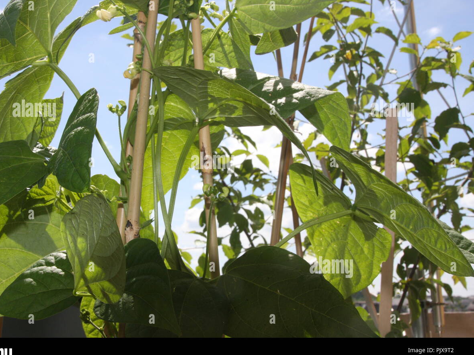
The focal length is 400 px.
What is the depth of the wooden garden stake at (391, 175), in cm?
64.0
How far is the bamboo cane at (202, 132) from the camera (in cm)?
44.1
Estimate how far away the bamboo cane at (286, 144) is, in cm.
57.6
